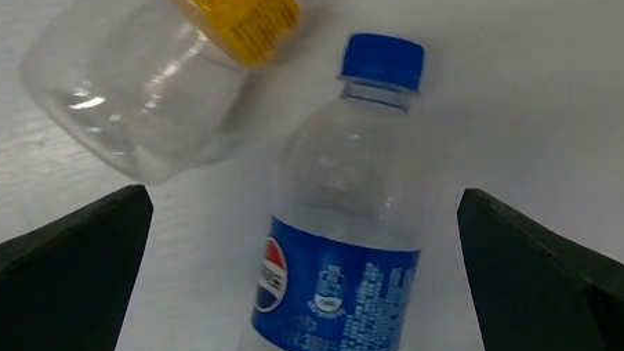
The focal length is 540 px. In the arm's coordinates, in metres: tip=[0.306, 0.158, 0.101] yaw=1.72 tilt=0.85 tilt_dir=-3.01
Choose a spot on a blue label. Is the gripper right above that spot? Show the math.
Blue label: at (333, 299)
Where the gripper would land: (304, 185)
Offset right in the image ≈ 0.010 m
Offset up in the image ≈ -0.036 m
Image right, in the arm's axes = (cos(yaw), sin(yaw)) = (cos(1.72), sin(1.72)) = (-0.149, 0.989)
Image up, in the arm's axes = (-sin(yaw), cos(yaw)) = (-0.989, -0.149)
Move = offset right × image right + offset up × image up = 0.010 × (-0.149, 0.989) + (-0.036) × (-0.989, -0.149) = (0.034, 0.015) m
Goal = tip + move = (0.306, 0.158) + (0.034, 0.015) = (0.340, 0.173) m
Length of the move = √(0.034² + 0.015²) = 0.037 m
Lined up (within 0.02 m)? 0.037 ≥ 0.02, so no
